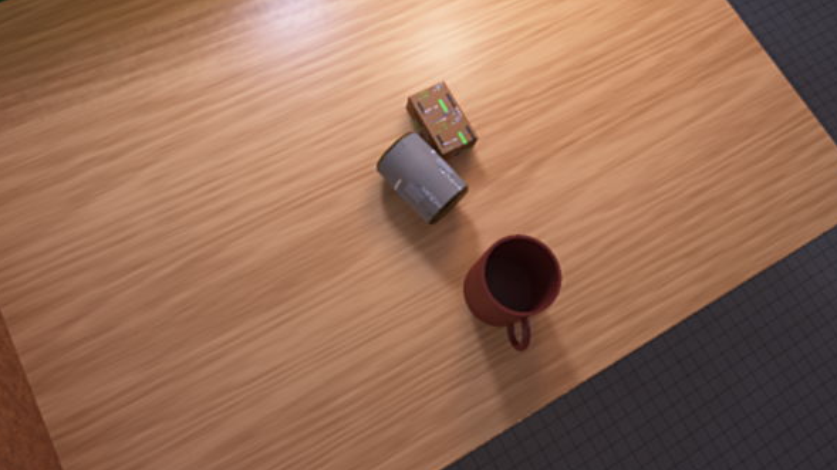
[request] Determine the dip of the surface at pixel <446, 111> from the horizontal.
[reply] 0°
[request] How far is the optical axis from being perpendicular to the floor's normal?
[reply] 73°
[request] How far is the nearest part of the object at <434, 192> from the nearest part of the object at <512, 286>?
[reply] 7.4 cm
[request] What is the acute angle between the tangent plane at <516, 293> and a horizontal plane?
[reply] 0°
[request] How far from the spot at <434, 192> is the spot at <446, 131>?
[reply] 10.9 cm
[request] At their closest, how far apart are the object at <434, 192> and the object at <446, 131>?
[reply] 0.7 cm
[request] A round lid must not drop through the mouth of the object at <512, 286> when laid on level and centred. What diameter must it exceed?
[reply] 9.0 cm
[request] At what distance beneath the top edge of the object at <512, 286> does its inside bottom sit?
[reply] 10.6 cm
